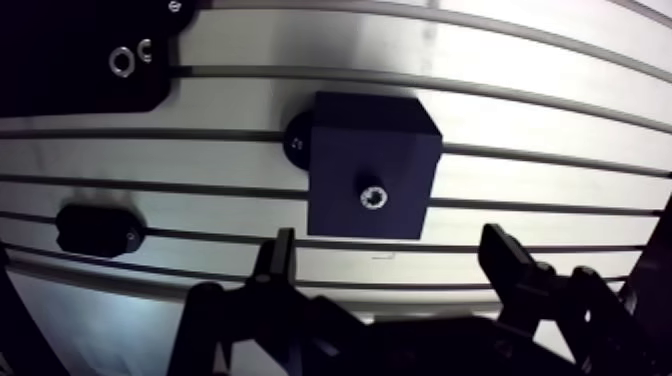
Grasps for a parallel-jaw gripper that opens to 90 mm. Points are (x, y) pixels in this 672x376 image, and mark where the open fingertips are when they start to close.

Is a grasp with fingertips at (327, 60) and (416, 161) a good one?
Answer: No

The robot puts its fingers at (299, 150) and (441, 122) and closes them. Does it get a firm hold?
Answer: Yes

